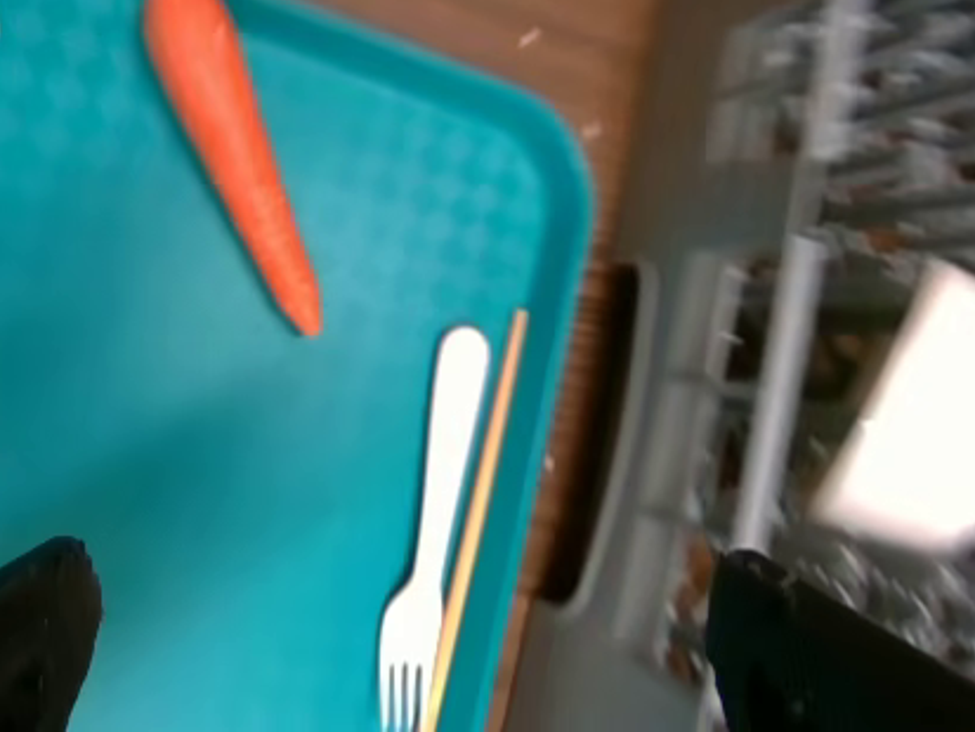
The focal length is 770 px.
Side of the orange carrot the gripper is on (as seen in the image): right
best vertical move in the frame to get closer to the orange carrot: up
